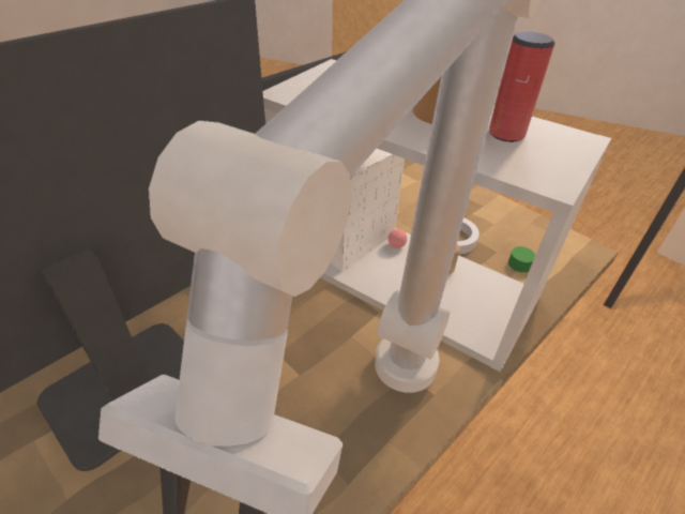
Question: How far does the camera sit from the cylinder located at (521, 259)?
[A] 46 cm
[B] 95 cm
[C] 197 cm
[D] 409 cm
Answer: B

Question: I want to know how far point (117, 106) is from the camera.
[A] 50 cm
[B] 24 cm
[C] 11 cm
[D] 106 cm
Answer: A

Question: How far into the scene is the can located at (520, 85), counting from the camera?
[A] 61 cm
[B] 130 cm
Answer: A

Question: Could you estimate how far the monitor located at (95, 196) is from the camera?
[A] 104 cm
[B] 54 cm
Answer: B

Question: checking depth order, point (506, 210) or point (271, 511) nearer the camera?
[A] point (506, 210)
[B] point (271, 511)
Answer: B

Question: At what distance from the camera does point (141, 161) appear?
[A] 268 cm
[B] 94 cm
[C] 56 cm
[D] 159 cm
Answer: C

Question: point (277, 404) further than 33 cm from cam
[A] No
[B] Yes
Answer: B

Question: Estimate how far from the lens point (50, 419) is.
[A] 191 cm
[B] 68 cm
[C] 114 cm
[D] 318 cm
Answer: B

